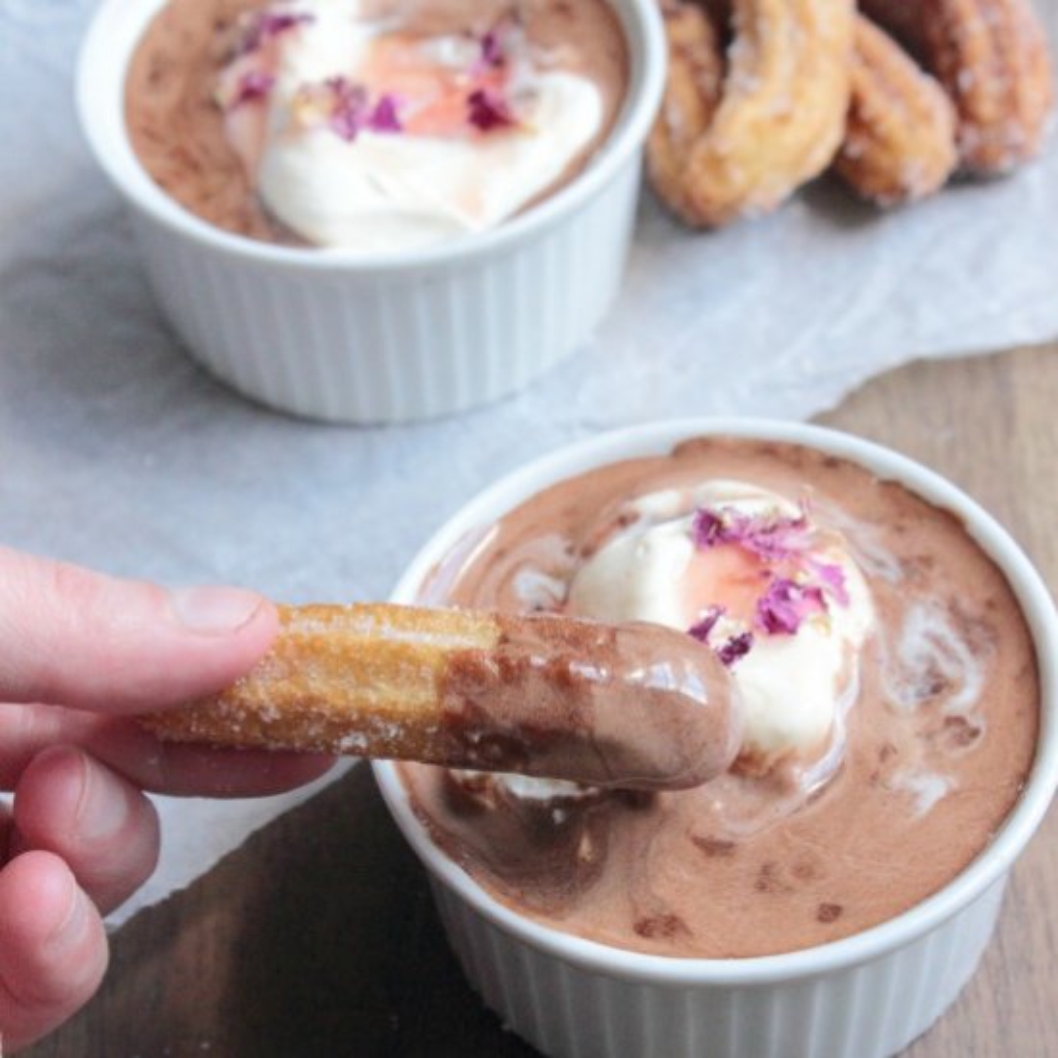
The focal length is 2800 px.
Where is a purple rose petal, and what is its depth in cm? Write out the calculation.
Pixel: (749, 531)
Edges: (691, 526), (806, 539)
Apparent span = √((806 − 691)² + (539 − 526)²) = 116 px
Actual span ≈ 1.6 cm
Distance = focal length × actual span ÷ apparent span = 2800 × 1.6 ÷ 116 = 38.6 cm
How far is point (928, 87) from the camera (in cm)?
49.0
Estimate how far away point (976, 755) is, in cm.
36.7
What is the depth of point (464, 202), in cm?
45.6
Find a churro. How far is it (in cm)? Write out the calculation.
Pixel: (483, 697)
Edges: (143, 720), (737, 714)
Apparent span = √((737 − 143)² + (720 − 714)²) = 594 px
Actual span ≈ 7.3 cm
Distance = focal length × actual span ÷ apparent span = 2800 × 7.3 ÷ 594 = 34.4 cm
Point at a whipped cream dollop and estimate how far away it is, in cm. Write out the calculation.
Pixel: (745, 604)
Edges: (626, 504), (853, 701)
Apparent span = √((853 − 626)² + (701 − 504)²) = 301 px
Actual span ≈ 4.0 cm
Distance = focal length × actual span ÷ apparent span = 2800 × 4.0 ÷ 301 = 37.2 cm
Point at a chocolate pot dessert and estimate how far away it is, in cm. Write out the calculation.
Pixel: (810, 676)
Edges: (418, 814), (1018, 618)
Apparent span = √((1018 − 418)² + (814 − 618)²) = 631 px
Actual span ≈ 8.3 cm
Distance = focal length × actual span ÷ apparent span = 2800 × 8.3 ÷ 631 = 36.8 cm
